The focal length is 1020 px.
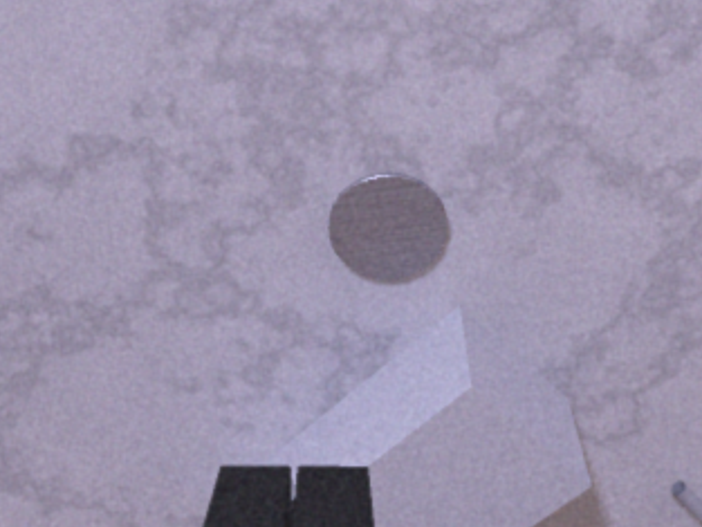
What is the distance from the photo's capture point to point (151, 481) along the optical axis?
0.260 m

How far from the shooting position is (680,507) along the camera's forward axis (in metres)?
0.263

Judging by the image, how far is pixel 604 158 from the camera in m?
0.212

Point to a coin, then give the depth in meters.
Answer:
(386, 225), 0.219 meters

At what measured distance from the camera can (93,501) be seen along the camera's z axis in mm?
264

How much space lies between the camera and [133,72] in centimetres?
20.4

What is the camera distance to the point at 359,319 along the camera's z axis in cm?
23.4

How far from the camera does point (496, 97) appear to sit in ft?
0.674

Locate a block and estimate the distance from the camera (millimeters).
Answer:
[449, 454], 215 millimeters

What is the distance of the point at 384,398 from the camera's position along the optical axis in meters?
0.231
